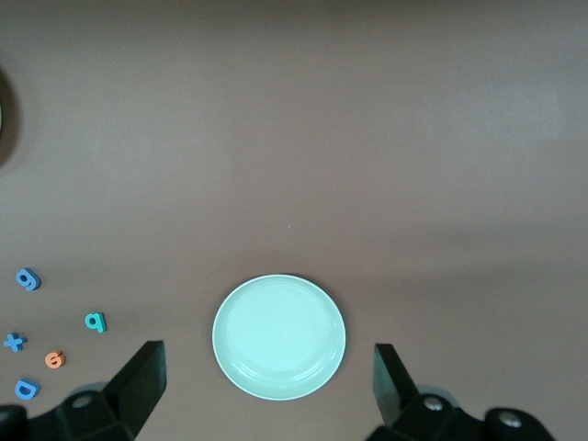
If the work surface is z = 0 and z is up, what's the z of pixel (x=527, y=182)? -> 0 millimetres
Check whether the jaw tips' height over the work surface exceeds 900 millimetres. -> no
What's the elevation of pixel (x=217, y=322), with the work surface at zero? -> 23 millimetres
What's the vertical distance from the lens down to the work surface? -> 524 millimetres
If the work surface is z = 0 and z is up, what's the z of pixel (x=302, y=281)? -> 17 millimetres
